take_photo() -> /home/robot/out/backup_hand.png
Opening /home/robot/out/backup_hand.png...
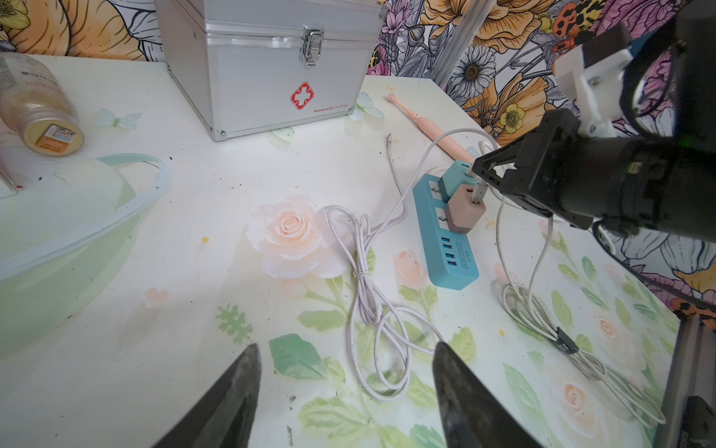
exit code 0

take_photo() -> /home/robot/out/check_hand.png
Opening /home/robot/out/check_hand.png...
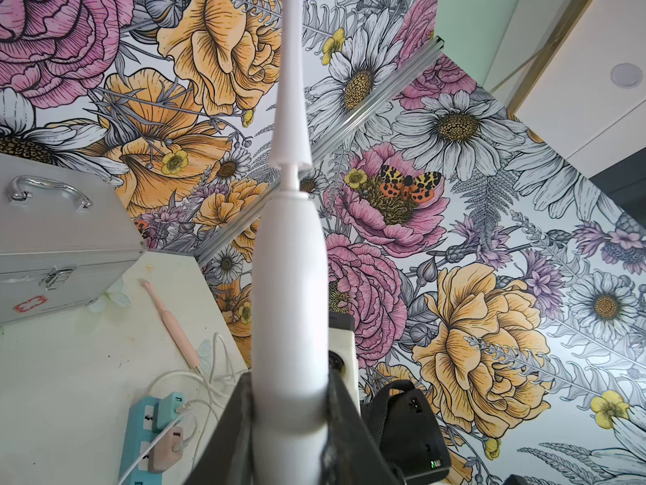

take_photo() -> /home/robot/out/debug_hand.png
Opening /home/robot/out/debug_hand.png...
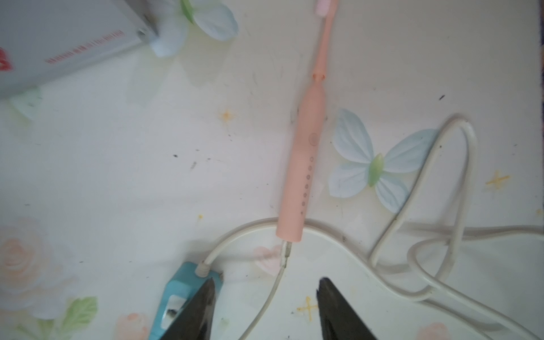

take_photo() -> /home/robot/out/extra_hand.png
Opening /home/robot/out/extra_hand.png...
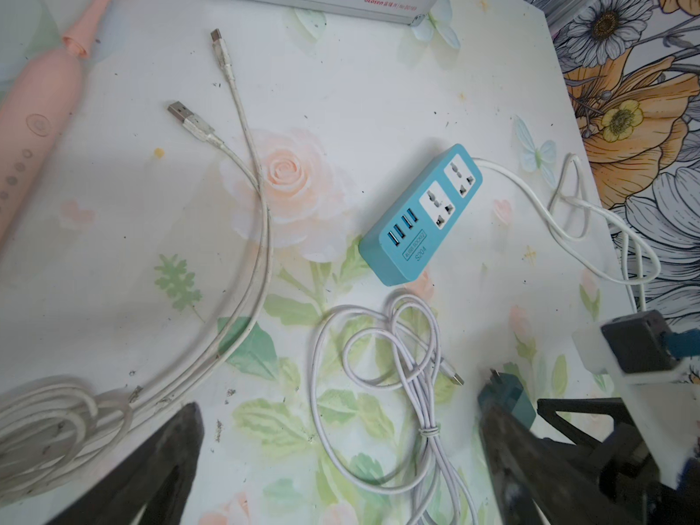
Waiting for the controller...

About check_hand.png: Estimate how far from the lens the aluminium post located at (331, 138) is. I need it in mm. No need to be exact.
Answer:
838
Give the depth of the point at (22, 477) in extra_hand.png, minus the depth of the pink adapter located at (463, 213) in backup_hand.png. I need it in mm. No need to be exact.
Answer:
-174
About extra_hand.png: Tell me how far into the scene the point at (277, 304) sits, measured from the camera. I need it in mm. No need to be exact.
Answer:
221
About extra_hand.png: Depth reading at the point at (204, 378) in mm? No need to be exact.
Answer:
189
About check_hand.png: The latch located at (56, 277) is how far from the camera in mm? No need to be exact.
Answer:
326
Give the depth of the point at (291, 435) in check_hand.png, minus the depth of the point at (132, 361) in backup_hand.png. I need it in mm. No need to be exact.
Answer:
-107
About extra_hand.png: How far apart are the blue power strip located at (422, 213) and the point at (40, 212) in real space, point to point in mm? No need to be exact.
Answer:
264
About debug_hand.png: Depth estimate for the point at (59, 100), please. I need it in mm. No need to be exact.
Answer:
193
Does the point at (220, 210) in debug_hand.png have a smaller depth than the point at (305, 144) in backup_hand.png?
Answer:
yes
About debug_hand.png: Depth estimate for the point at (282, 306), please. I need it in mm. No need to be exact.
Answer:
208
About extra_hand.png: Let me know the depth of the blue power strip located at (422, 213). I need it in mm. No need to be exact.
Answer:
268
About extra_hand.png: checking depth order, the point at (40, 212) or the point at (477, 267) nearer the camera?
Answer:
point at (40, 212)
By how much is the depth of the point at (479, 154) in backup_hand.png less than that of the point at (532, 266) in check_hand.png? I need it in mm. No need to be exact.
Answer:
142
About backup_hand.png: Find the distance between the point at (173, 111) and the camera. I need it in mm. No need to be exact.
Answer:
337
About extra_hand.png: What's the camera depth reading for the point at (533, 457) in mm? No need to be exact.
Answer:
76
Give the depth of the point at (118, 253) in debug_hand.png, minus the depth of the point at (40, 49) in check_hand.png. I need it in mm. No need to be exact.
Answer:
-85
